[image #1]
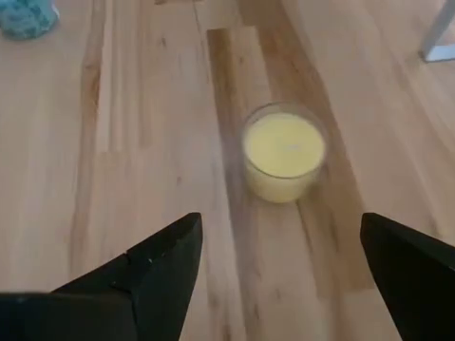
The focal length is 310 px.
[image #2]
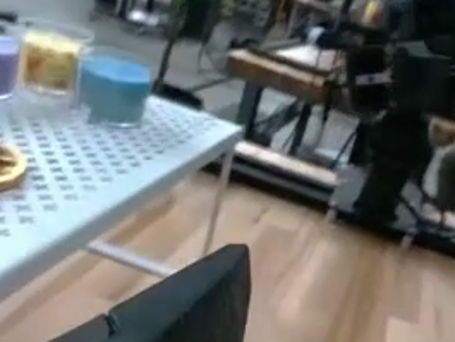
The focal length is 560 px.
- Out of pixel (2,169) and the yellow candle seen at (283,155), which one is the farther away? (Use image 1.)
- pixel (2,169)
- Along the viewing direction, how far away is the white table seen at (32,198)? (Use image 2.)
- 30.9cm
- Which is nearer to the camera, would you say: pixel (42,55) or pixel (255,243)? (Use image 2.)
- pixel (42,55)
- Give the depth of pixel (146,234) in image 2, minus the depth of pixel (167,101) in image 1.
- 40.7cm
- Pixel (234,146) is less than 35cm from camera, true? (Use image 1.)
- yes
